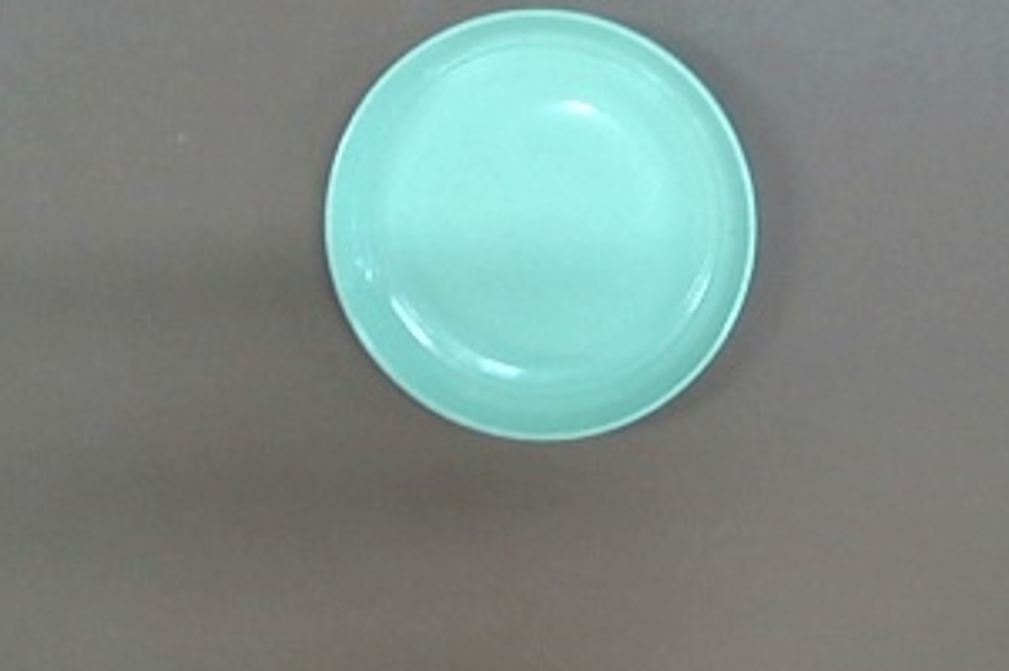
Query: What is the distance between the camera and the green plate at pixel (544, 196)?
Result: 0.614 m
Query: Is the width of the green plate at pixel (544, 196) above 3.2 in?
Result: yes
